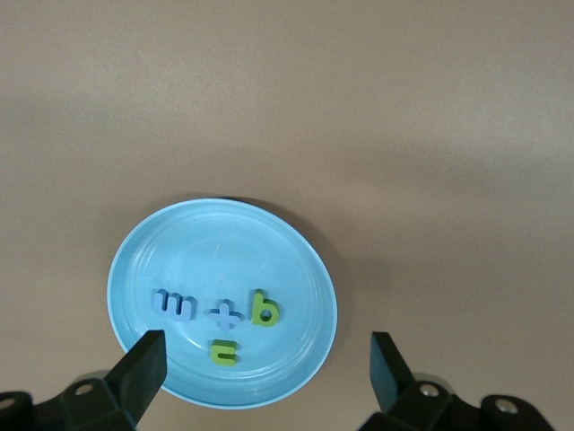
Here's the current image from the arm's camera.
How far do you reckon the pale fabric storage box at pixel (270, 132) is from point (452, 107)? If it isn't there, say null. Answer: null
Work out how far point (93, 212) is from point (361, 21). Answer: around 0.274 metres
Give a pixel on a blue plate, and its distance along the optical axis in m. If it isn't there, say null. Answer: (296, 260), 0.300 metres
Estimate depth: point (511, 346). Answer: around 0.321 metres
